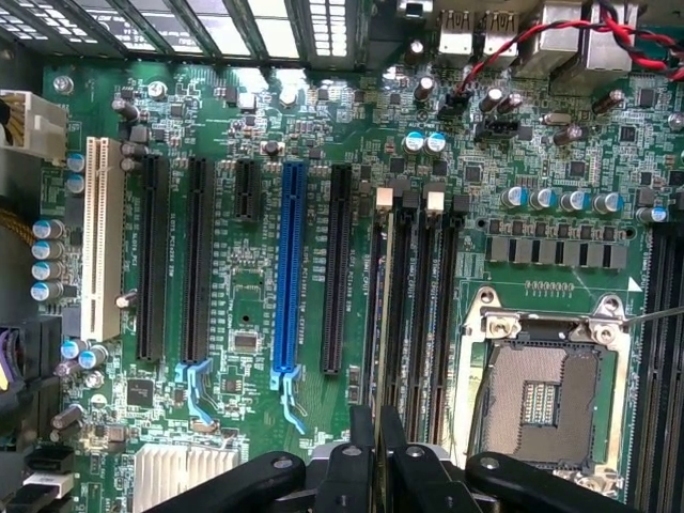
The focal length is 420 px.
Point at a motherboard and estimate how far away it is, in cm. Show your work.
Location: (310, 245)
Endpoints: (34, 286), (645, 291)
Size in the image = √((645 − 34)² + (291 − 286)²) = 611 px
Physical size ≈ 27.0 cm
Distance from the camera = focal length × physical size ÷ size in the image = 420 × 27.0 ÷ 611 = 18.6 cm
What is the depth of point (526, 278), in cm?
18.7
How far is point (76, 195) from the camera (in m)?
0.184
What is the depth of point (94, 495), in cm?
19.5
